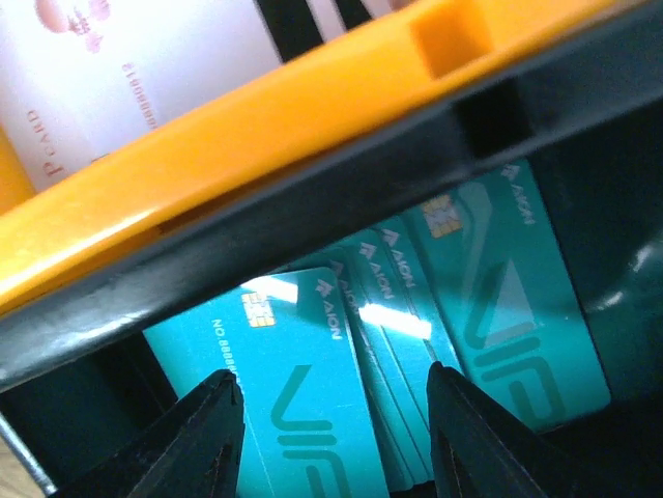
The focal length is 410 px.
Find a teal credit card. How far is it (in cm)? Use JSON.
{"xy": [489, 251], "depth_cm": 11.3}
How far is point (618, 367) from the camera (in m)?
0.118
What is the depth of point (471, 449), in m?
0.066
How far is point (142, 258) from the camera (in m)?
0.050
